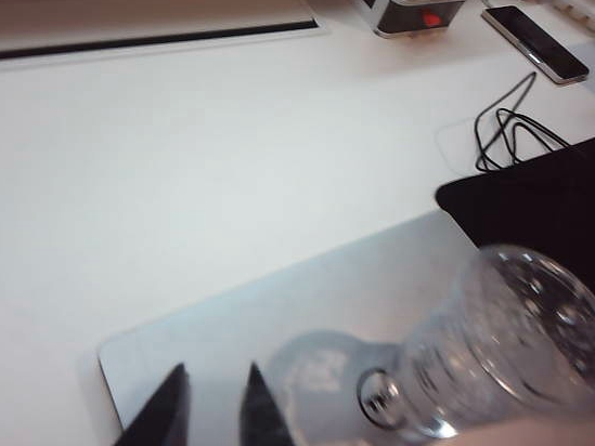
What distance along the pointing axis separates the jaws from the cup?
Approx. 0.11 metres.

In the left-right direction, how far is the laptop from the fingers?
0.07 metres to the right.

so is the cup left of the tool tip or what
No.

How far does the arm still need to advance before the fingertips are even with the laptop?
Approx. 0.23 metres.

